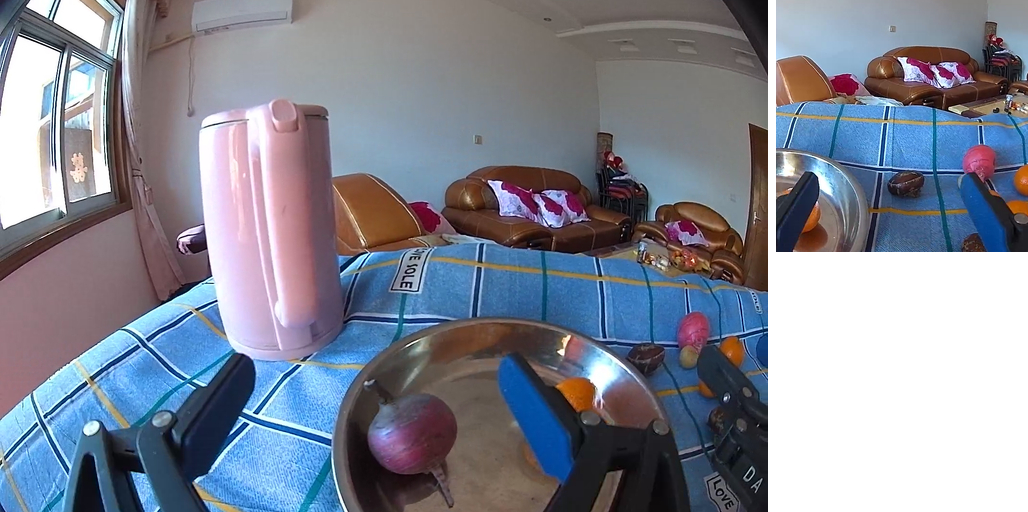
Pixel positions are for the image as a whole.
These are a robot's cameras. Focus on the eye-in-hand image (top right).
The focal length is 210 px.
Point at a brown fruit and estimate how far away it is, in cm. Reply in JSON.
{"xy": [906, 183], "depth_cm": 23.0}
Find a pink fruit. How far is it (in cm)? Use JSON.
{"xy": [979, 160], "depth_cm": 25.3}
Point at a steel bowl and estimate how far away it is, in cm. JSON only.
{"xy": [853, 190], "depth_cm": 20.7}
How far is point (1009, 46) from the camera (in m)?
3.626
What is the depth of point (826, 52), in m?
2.336
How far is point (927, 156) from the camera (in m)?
0.305
